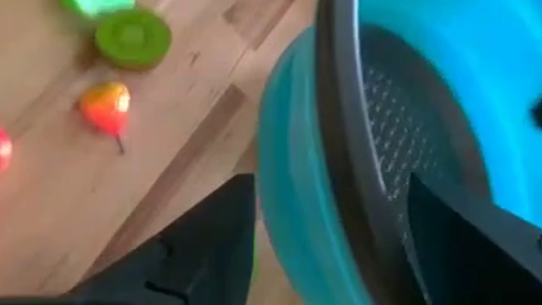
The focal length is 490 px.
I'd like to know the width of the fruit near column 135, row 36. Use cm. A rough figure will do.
roughly 5 cm
